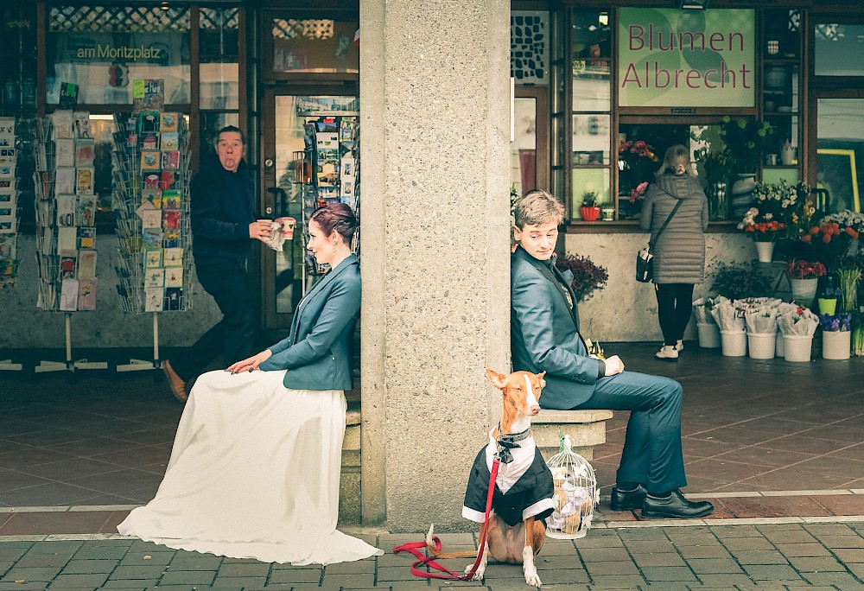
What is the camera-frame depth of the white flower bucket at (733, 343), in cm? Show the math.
Opposite edges: (733, 330), (733, 357)
Physical size parallel to the image plane ≈ 23.6 cm
Apparent size = 357 − 330 = 27 px
Focal length ≈ 1170 px
Depth = focal length × physical size / apparent size = 1170 × 23.6 / 27 = 1022.7 cm
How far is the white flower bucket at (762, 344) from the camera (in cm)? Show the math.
Opposite edges: (748, 345), (775, 345)
Physical size parallel to the image plane ≈ 24.5 cm
Apparent size = 775 − 748 = 27 px
Depth = focal length × physical size / apparent size = 1170 × 24.5 / 27 = 1061.7 cm
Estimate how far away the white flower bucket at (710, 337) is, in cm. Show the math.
Opposite edges: (708, 323), (708, 348)
Physical size parallel to the image plane ≈ 24.0 cm
Apparent size = 348 − 323 = 25 px
Depth = focal length × physical size / apparent size = 1170 × 24.0 / 25 = 1123.2 cm
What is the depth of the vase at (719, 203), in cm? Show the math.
Opposite edges: (717, 182), (720, 221)
Physical size parallel to the image plane ≈ 38.0 cm
Apparent size = √((720 − 717)² + (221 − 182)²) = 39 px
Depth = focal length × physical size / apparent size = 1170 × 38.0 / 39 = 1140.0 cm
